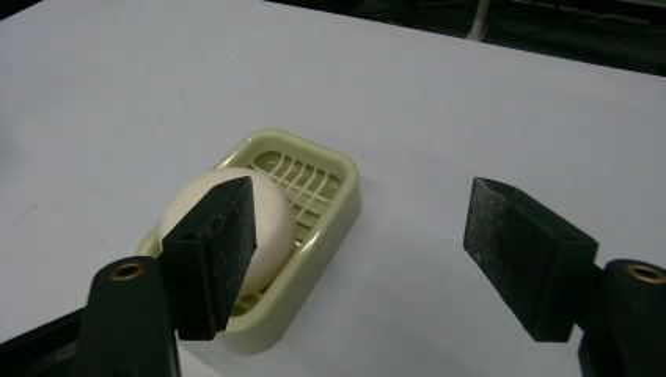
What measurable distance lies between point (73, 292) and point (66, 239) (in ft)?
0.141

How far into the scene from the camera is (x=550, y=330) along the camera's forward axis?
7.3 centimetres

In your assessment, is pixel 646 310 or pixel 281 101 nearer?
pixel 646 310

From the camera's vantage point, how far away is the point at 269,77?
0.320 meters

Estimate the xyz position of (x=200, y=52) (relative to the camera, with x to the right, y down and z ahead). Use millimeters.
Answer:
(-138, -142, 356)

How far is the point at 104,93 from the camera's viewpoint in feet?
1.062

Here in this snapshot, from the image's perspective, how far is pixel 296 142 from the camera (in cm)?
22.3

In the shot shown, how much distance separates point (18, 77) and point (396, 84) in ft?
1.261

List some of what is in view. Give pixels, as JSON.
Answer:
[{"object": "slatted dish", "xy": [333, 195]}]

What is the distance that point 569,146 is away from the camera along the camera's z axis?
24.6 cm

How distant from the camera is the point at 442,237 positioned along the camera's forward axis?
0.686ft

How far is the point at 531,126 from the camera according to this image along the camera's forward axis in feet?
0.853

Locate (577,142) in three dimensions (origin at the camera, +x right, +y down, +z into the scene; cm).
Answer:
(17.9, -3.4, 24.8)

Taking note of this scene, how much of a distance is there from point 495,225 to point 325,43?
30.9 cm

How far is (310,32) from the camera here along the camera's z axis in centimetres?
36.3

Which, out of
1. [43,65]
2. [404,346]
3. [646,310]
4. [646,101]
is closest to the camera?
[646,310]

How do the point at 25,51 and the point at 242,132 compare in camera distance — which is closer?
the point at 242,132

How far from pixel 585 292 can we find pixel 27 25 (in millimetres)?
592
